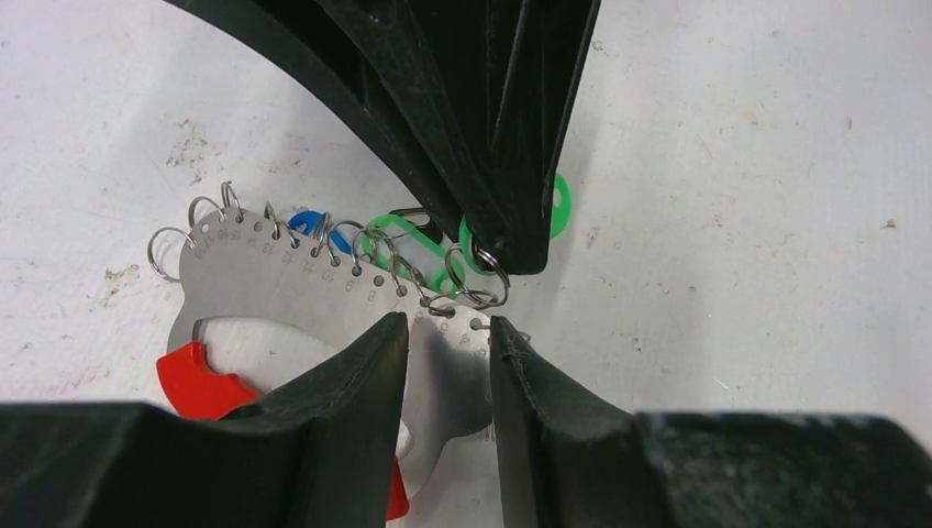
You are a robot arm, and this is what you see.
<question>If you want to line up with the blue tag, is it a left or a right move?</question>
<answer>From what I can see, left.</answer>
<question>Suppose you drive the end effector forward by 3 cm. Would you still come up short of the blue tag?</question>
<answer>Yep.</answer>
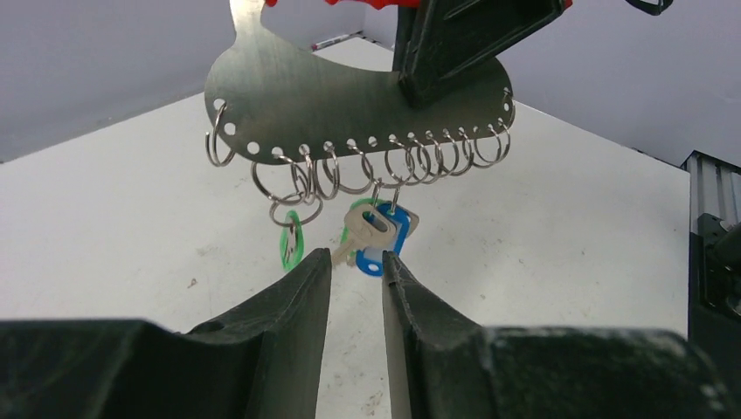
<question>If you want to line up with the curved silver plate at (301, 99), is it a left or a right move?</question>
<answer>From what I can see, left.</answer>
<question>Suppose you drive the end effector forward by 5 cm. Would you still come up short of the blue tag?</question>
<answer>Nope.</answer>
